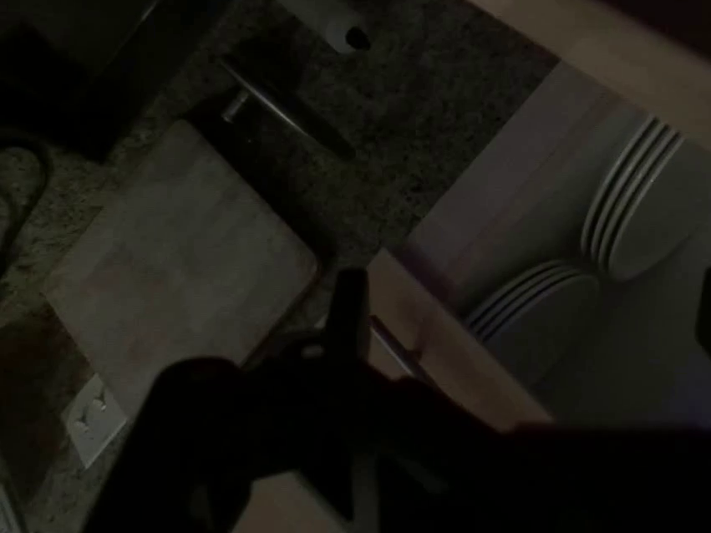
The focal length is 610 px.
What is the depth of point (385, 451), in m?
0.090
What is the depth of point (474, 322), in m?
0.502
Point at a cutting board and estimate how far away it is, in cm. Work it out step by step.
Position in the image: (185, 272)
Edges: (88, 358), (256, 195)
Apparent span = sqrt((256 - 88)**2 + (358 - 195)**2) = 234 px
Real span ~ 37.6 cm
Depth = focal length * real span / apparent span = 610 * 37.6 / 234 = 98.0 cm
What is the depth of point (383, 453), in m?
0.091
